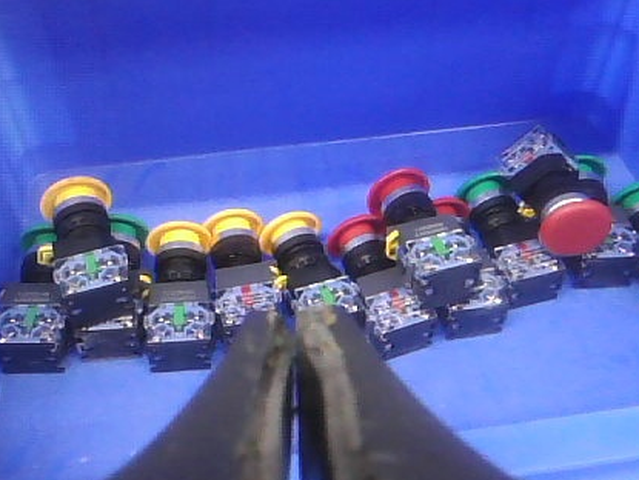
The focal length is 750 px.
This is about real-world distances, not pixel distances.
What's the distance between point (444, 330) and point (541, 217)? About 8.1 cm
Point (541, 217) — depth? About 41.9 cm
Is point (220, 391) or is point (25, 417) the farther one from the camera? Point (25, 417)
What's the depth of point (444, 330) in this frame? About 42.6 cm
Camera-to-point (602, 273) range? About 43.6 cm
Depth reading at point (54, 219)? About 40.2 cm
